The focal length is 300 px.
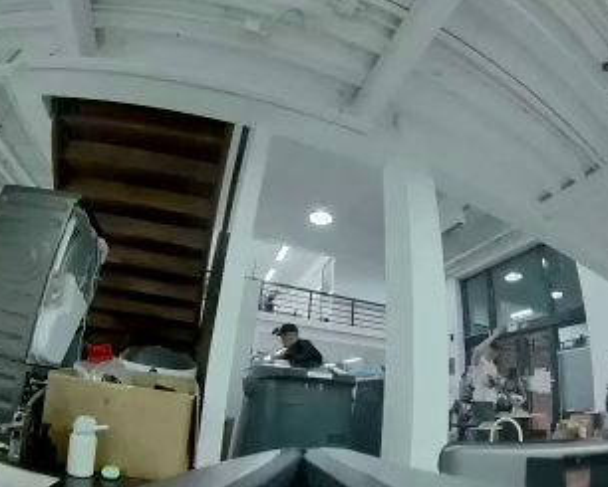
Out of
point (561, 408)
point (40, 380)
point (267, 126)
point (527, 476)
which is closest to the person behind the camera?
point (527, 476)

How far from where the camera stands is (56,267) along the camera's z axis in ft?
3.790

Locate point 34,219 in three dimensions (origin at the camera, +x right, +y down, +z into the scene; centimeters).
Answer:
(-128.9, -17.7, 118.2)

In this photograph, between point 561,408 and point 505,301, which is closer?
point 561,408

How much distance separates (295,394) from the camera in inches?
49.52

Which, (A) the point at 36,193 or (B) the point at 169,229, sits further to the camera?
(B) the point at 169,229

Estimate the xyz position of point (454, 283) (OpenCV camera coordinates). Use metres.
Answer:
(3.264, 0.773, 6.089)

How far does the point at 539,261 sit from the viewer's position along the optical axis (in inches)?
211.92

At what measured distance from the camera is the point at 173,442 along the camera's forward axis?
795 millimetres

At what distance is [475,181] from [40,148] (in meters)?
3.047

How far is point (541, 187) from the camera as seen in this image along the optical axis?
219.4 cm

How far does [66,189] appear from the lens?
6.340ft

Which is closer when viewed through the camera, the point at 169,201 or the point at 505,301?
the point at 169,201

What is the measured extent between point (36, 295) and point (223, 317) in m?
0.860

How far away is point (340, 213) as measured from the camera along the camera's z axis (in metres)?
6.180

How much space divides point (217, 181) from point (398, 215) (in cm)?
125.0

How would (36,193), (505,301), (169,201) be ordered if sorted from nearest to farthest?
(36,193) < (169,201) < (505,301)

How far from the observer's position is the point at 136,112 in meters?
1.824

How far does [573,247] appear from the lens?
2399 millimetres

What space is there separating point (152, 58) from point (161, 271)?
1.627 meters

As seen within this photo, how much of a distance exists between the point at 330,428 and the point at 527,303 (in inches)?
236.82

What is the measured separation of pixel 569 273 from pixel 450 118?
5.219 m

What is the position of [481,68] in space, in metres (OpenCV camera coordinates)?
(1.000, -1.047, 1.532)
